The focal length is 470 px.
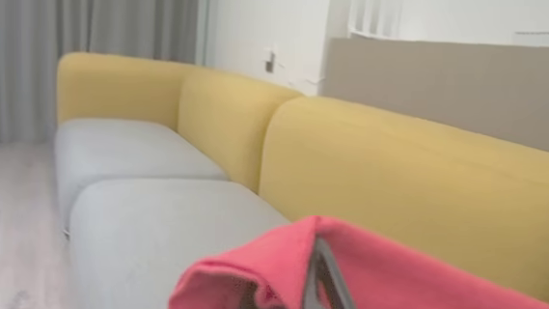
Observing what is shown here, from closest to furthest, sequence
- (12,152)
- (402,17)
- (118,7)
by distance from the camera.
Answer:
(402,17)
(12,152)
(118,7)

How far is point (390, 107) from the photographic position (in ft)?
5.079

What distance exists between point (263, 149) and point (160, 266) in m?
0.800

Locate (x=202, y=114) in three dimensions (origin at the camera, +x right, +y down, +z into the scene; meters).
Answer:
(-0.339, -0.184, 2.290)

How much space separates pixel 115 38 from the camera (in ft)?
11.264

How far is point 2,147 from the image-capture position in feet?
10.135

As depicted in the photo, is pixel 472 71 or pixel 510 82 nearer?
pixel 510 82

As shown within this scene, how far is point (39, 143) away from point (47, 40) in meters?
0.691

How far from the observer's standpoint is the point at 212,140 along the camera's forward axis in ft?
6.965

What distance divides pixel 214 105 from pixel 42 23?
177.4 cm

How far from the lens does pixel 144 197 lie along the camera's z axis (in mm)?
1312

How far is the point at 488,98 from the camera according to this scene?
47.26 inches

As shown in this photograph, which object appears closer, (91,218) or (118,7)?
(91,218)

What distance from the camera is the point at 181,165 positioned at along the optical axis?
1738 millimetres

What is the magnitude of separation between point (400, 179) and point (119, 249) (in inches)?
24.67

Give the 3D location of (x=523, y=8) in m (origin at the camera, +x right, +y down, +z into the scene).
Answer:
(0.754, -0.441, 1.444)

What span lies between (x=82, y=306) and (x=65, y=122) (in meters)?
1.707

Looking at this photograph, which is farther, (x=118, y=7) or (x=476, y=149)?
(x=118, y=7)

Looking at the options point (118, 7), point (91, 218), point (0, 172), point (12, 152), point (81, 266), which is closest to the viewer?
point (81, 266)

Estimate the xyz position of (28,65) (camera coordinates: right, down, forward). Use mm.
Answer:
(-1625, -584, 3249)

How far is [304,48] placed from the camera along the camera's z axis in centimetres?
207.5

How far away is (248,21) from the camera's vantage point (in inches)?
105.19

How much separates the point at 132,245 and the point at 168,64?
1919mm
